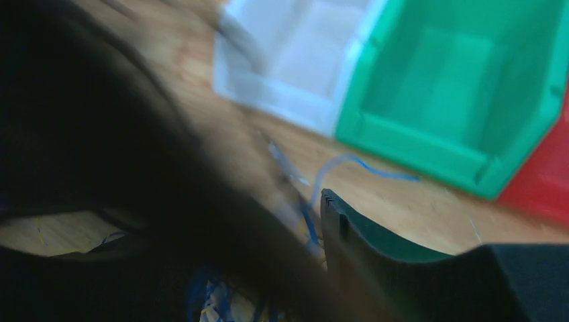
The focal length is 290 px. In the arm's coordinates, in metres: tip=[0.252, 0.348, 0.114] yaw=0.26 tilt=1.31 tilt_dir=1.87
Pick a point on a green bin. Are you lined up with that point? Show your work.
Green bin: pixel (451, 110)
Going straight down, the gripper lands at: (291, 233)
Error right in the picture ≈ 0.147 m
Error up in the picture ≈ 0.106 m
Picture right, in the arm's axes = (cos(yaw), sin(yaw)) = (cos(0.26), sin(0.26)) = (0.966, 0.257)
Picture up, in the arm's axes = (-sin(yaw), cos(yaw)) = (-0.257, 0.966)
Move = error right · picture right + error up · picture up = 0.147 · (0.966, 0.257) + 0.106 · (-0.257, 0.966) = (0.115, 0.140) m
Goal = tip + move = (0.252, 0.348) + (0.115, 0.140) = (0.367, 0.488) m
Distance to move = √(0.115² + 0.140²) = 0.181 m
Lined up (within 0.02 m)? 0.181 ≥ 0.02, so no
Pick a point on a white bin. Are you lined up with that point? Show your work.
White bin: pixel (308, 33)
Going straight down, the gripper lands at: (291, 233)
Error right in the picture ≈ 0.023 m
Error up in the picture ≈ 0.214 m
Picture right, in the arm's axes = (cos(yaw), sin(yaw)) = (cos(0.26), sin(0.26)) = (0.966, 0.257)
Picture up, in the arm's axes = (-sin(yaw), cos(yaw)) = (-0.257, 0.966)
Move = error right · picture right + error up · picture up = 0.023 · (0.966, 0.257) + 0.214 · (-0.257, 0.966) = (-0.033, 0.213) m
Goal = tip + move = (0.252, 0.348) + (-0.033, 0.213) = (0.219, 0.561) m
Distance to move = √((-0.033)² + 0.213²) = 0.216 m
Lined up (within 0.02 m)? 0.216 ≥ 0.02, so no
